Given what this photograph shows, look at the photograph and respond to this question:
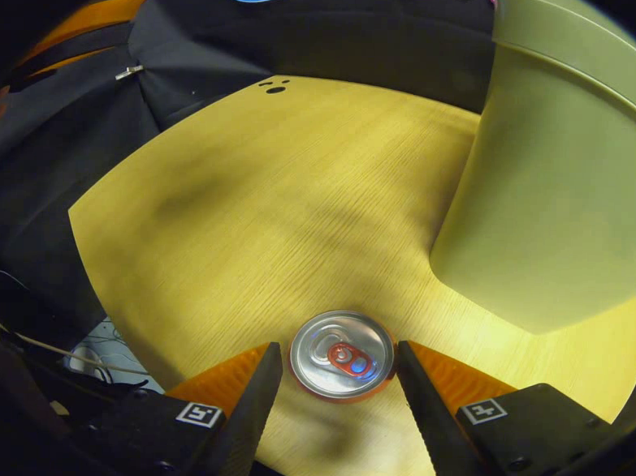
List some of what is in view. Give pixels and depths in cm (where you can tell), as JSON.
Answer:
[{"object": "pop can", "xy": [342, 354], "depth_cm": 12.5}, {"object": "wooden table", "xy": [270, 207], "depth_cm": 31.1}, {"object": "pale green bin", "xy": [571, 207]}]

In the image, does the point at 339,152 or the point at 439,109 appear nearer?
the point at 339,152

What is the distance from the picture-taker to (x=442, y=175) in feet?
1.029

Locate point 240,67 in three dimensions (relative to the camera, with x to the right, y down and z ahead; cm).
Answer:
(-25.3, -59.1, 60.5)

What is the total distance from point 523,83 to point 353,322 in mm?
166

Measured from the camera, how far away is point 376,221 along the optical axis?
0.918 ft

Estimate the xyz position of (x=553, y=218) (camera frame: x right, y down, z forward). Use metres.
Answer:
(0.131, -0.013, 0.100)

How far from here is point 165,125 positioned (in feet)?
2.074

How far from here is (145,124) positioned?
1.975 ft

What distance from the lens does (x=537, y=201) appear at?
10.4cm

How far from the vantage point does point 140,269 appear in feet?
0.908

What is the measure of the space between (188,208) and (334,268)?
0.226 meters

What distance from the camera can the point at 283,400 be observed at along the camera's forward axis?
0.584 feet

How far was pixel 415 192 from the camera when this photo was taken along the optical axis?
300mm

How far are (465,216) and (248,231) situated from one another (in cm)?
22.5

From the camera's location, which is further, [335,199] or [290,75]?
[290,75]

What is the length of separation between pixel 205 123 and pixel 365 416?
0.641 metres
